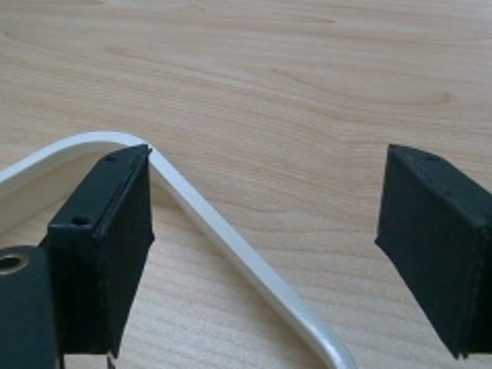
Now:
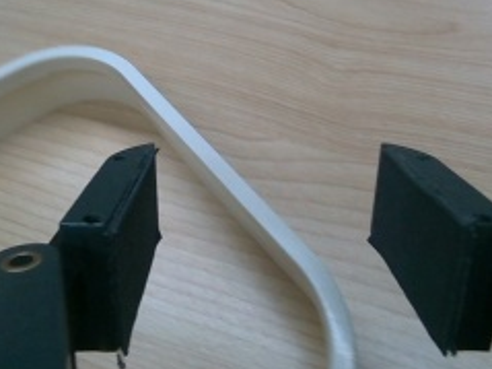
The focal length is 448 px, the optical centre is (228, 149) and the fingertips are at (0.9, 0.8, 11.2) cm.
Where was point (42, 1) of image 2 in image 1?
[66, 80]
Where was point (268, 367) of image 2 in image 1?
out of view
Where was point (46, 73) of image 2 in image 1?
[76, 155]
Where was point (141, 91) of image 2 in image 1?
[155, 163]
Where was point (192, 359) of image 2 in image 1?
out of view
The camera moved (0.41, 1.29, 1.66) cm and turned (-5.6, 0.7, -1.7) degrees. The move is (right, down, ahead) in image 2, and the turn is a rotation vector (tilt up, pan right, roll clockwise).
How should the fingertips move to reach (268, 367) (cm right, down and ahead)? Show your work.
Same point in image 1: out of view, so can't triangulate
Depth by eye ≈ 13.7 cm
Right of the camera = (x - centre x) × depth / focal length = (268 - 228) × 13.7 / 448 = 1.2 cm
Down from the camera = (y - centre y) × depth / focal length = (367 - 149) × 13.7 / 448 = 6.7 cm
From the fingertips = (right, down, depth) - fingertips = (1.2, 6.7, 13.7) - (0.9, 0.8, 11.2) = (0.3, 5.9, 2.5) cm
If I closed now, would that point be between the fingertips? no
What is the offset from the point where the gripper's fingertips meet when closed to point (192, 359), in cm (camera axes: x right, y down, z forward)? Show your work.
Same point in image 1: out of view, so can't triangulate
Depth by eye ≈ 14.0 cm
Right of the camera = (x - centre x) × depth / focal length = (192 - 228) × 14.0 / 448 = -1.1 cm
Down from the camera = (y - centre y) × depth / focal length = (359 - 149) × 14.0 / 448 = 6.6 cm
From the fingertips = (right, down, depth) - fingertips = (-1.1, 6.6, 14.0) - (0.9, 0.8, 11.2) = (-2.0, 5.8, 2.8) cm
If I closed now, would that point be between the fingertips? no
